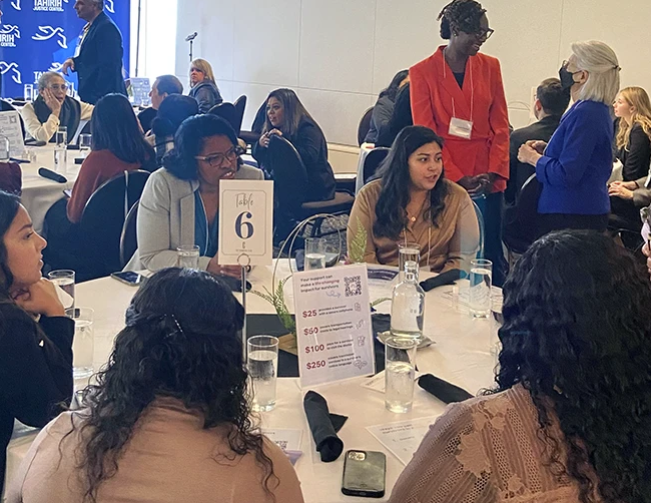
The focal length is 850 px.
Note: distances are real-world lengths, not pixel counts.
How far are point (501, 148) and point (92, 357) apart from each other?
103 inches

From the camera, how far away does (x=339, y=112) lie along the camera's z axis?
306 inches

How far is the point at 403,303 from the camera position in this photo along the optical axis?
220 centimetres

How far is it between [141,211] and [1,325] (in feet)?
4.34

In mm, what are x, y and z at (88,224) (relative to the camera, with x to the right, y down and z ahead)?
(-1008, -113, 3593)

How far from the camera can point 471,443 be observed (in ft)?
3.93

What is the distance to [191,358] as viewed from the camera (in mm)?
1261

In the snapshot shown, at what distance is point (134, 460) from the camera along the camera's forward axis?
1.20 m

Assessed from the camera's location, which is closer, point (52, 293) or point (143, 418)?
point (143, 418)

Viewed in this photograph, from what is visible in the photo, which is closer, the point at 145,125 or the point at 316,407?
the point at 316,407

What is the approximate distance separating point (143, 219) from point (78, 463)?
1774 mm

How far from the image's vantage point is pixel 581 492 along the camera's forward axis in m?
1.15

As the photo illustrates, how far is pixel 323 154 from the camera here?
5.21 m

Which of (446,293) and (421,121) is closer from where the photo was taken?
(446,293)

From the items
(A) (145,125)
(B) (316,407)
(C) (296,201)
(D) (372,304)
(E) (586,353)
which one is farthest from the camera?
(A) (145,125)

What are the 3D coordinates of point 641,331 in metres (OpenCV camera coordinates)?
(0.45, 0.11, 1.22)

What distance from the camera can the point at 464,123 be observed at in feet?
12.8

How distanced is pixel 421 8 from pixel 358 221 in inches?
178

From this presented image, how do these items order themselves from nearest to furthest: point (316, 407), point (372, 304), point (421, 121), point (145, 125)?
point (316, 407) < point (372, 304) < point (421, 121) < point (145, 125)

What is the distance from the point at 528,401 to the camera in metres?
1.23

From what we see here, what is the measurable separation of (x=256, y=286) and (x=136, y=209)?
69 centimetres

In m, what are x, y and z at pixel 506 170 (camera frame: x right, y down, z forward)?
(0.88, -0.39, 4.13)

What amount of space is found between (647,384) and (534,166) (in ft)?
11.2
